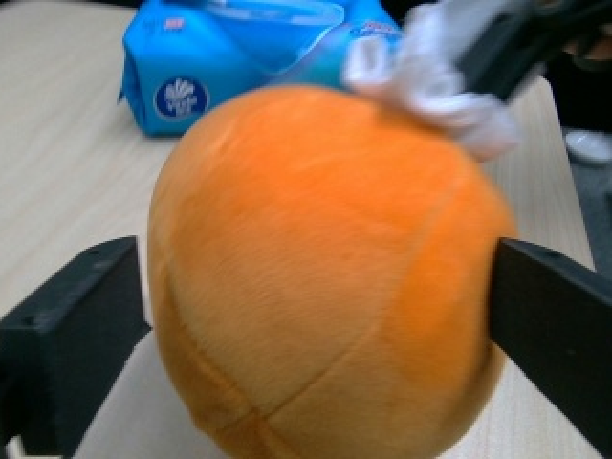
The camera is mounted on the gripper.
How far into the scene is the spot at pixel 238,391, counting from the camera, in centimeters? 9.0 cm.
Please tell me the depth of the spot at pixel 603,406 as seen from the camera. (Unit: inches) 2.7 in.
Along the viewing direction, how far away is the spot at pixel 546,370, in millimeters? 79 mm.
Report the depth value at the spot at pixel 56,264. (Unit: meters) 0.207 m.
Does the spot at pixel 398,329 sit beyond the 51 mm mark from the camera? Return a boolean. True
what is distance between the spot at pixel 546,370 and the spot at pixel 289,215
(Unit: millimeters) 55 mm.
